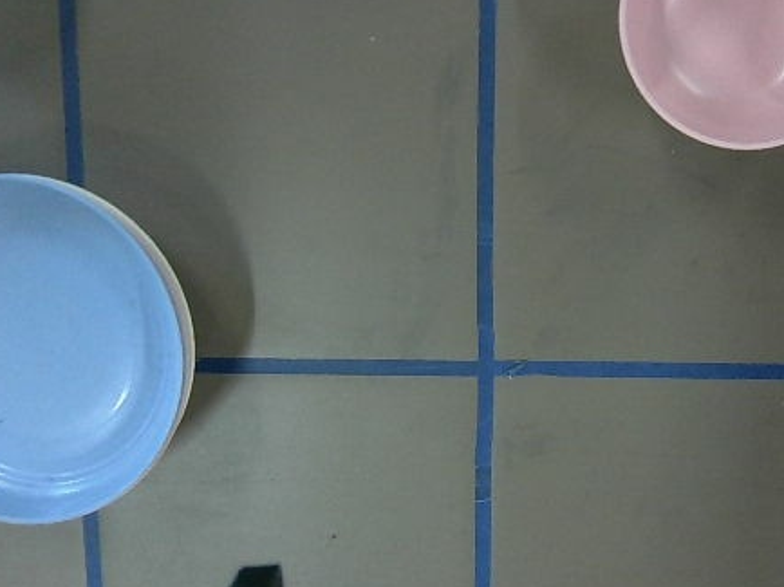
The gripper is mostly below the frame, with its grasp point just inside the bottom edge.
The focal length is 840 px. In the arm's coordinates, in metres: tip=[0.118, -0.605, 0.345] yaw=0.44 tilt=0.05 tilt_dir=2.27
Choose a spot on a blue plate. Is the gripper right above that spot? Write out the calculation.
Blue plate: pixel (42, 327)
Where the gripper would land: (502, 335)
Error right in the image ~ -0.276 m
Error up in the image ~ 0.010 m
Image right, in the arm's axes = (cos(yaw), sin(yaw)) = (cos(0.44), sin(0.44)) = (0.905, 0.426)
Image up, in the arm's axes = (-sin(yaw), cos(yaw)) = (-0.426, 0.905)
Move = error right * image right + error up * image up = -0.276 * (0.905, 0.426) + 0.010 * (-0.426, 0.905) = (-0.254, -0.109) m
New position = tip + move = (0.118, -0.605) + (-0.254, -0.109) = (-0.136, -0.714) m
Distance to move = sqrt((-0.254)**2 + (-0.109)**2) = 0.276 m
Lined up (within 0.02 m)? 0.276 >= 0.02, so no
